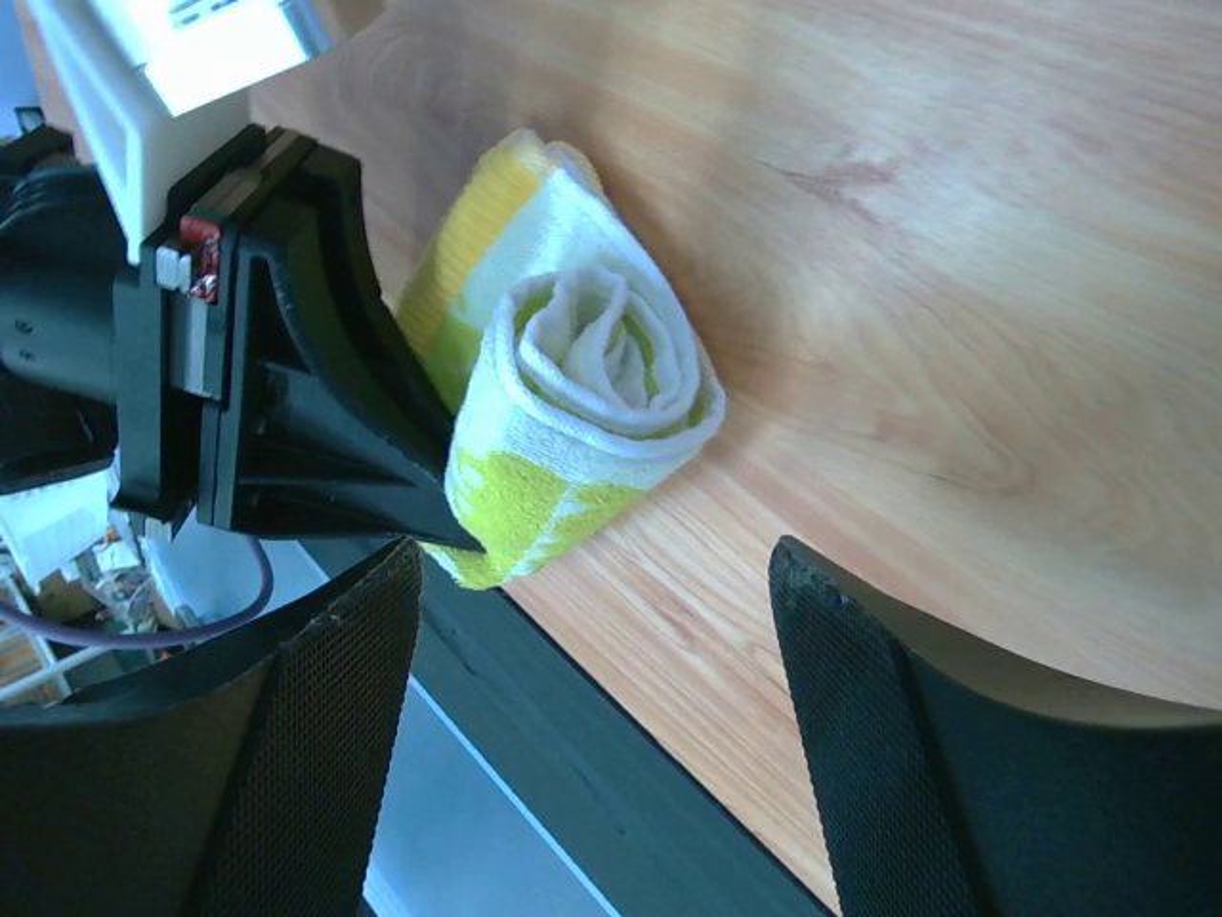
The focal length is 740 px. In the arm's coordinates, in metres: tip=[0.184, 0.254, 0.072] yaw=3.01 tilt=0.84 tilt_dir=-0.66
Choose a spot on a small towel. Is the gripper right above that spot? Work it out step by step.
Small towel: at (545, 323)
Going straight down, the gripper lands at: (763, 456)
Gap right in the picture: about -0.034 m
Gap up in the picture: about 0.037 m
Picture right, in the arm's axes = (cos(yaw), sin(yaw)) = (cos(3.01), sin(3.01)) = (-0.991, 0.131)
Picture up, in the arm's axes = (-sin(yaw), cos(yaw)) = (-0.131, -0.991)
Move = gap right * picture right + gap up * picture up = -0.034 * (-0.991, 0.131) + 0.037 * (-0.131, -0.991) = (0.029, -0.041) m
Target = tip + move = (0.184, 0.254) + (0.029, -0.041) = (0.213, 0.213) m
Distance to move = sqrt(0.029^2 + (-0.041)^2) = 0.050 m
Lined up (within 0.02 m)? 0.050 >= 0.02, so no
